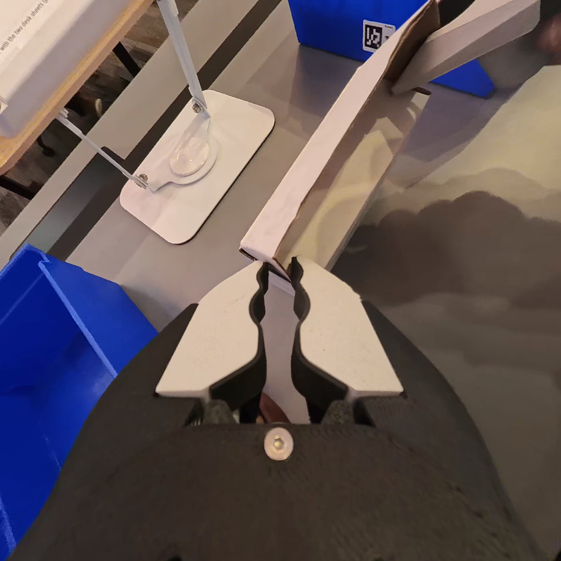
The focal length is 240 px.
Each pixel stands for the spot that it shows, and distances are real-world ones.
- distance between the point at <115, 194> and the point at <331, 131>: 38 centimetres
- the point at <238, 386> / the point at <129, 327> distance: 22 centimetres
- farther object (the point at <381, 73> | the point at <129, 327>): the point at <129, 327>
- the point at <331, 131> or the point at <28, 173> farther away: the point at <28, 173>
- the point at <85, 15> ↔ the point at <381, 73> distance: 20 centimetres
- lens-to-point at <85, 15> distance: 16 centimetres
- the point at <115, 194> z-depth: 37 centimetres
